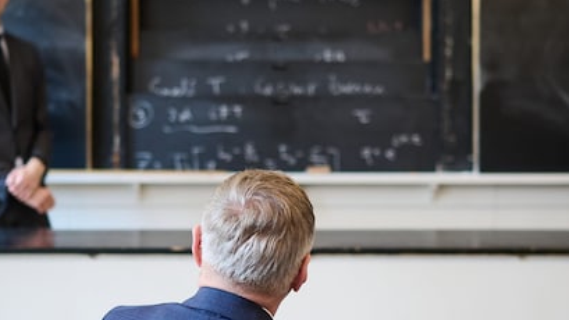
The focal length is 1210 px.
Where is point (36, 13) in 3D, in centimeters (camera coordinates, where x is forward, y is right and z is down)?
(528, -109, -65)

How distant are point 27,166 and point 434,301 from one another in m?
1.73

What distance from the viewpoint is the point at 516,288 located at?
355 centimetres

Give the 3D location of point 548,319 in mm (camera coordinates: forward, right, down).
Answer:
(3551, 766, 463)

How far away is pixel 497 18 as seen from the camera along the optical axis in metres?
5.41

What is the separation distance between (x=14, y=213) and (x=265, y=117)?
4.48 feet

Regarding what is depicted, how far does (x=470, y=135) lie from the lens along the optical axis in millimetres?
5435

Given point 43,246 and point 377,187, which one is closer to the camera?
point 43,246

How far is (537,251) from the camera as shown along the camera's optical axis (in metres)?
3.53

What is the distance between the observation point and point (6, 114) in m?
4.59

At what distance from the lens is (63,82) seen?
5.28 m

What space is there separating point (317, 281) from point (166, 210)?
1.88 meters

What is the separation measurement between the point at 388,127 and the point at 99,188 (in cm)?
131

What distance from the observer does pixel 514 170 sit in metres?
5.43

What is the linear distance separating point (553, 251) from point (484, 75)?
198 cm

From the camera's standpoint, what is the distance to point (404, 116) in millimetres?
5419

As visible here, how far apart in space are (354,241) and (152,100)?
1885 millimetres

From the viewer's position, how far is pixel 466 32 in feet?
17.8

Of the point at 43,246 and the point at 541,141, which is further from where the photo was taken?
the point at 541,141

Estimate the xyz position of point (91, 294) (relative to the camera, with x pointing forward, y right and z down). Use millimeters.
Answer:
(3463, -559, 388)
